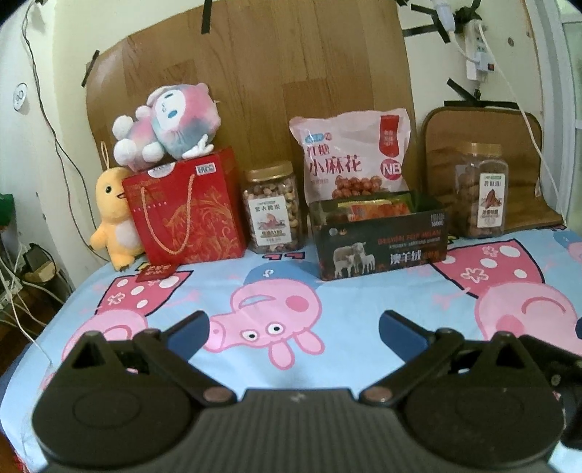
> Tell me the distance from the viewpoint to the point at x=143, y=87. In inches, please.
17.5 inches.
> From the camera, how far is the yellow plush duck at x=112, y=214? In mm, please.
450 millimetres.
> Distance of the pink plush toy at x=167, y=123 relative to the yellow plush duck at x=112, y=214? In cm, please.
21.7 centimetres.
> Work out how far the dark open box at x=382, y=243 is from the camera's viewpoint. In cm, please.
35.7 centimetres.
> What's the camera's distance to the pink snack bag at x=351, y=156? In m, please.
0.456 metres.
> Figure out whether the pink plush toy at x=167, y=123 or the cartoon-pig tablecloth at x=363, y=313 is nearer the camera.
The cartoon-pig tablecloth.
